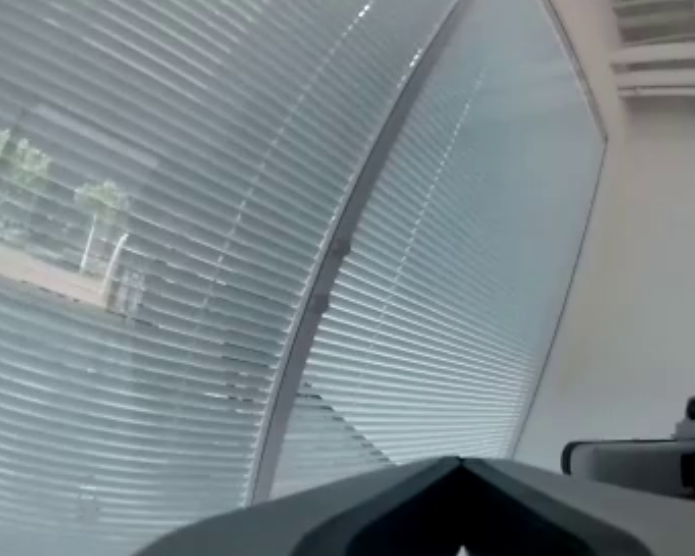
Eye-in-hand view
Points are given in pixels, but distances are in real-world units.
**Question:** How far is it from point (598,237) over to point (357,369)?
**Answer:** 1.354 metres.

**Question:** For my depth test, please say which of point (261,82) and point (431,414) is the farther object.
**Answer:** Point (431,414).

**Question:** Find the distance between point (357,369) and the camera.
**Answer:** 0.681 metres.

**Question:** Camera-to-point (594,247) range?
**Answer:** 1.168 metres.

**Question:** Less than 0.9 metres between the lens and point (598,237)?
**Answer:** No.

